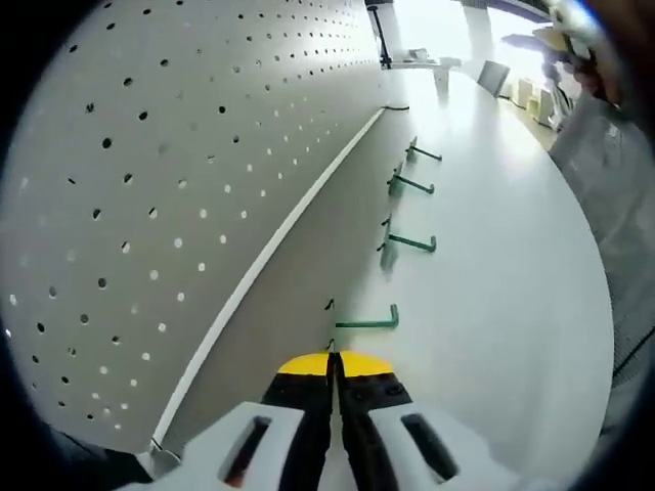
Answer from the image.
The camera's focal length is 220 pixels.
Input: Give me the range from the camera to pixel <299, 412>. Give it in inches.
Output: Looks like 2.1 inches.
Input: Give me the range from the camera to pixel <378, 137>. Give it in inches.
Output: Looks like 12.1 inches.
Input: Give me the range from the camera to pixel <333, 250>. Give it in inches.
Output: Looks like 7.0 inches.
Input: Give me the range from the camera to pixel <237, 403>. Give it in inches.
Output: Looks like 4.3 inches.
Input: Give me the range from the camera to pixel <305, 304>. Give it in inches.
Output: Looks like 6.0 inches.
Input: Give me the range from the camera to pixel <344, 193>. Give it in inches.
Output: Looks like 8.9 inches.
